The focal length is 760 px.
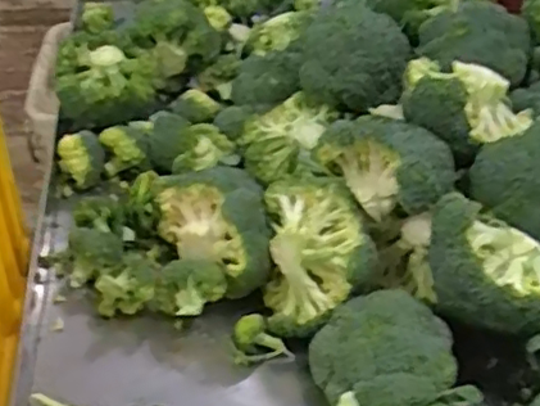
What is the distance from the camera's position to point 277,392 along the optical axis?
0.674 metres

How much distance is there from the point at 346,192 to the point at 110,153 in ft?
1.018

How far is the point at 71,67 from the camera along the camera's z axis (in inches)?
36.38

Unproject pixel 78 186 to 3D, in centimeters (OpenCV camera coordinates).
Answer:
(-21.5, -1.8, 86.8)

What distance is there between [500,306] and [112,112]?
0.524 m

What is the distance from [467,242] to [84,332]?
359mm

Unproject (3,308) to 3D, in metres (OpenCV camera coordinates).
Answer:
(-0.247, 0.098, 0.719)

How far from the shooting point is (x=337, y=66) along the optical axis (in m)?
0.812

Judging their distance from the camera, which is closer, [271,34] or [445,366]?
[445,366]

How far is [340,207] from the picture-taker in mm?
697

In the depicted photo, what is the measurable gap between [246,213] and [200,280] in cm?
7.5

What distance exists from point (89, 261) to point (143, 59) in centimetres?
29.6

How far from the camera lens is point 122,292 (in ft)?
2.330

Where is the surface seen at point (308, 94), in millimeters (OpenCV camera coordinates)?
(42, -119, 839)

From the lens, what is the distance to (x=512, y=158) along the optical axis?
2.171 ft

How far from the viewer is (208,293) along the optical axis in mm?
714

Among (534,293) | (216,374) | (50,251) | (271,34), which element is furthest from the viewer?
(271,34)

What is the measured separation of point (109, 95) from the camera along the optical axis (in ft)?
3.014

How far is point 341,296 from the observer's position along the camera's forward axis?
68.7 centimetres

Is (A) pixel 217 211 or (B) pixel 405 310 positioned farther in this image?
(A) pixel 217 211

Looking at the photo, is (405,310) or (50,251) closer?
(405,310)

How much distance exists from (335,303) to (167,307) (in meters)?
0.157

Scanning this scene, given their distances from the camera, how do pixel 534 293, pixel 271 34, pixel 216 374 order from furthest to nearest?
pixel 271 34 > pixel 216 374 > pixel 534 293
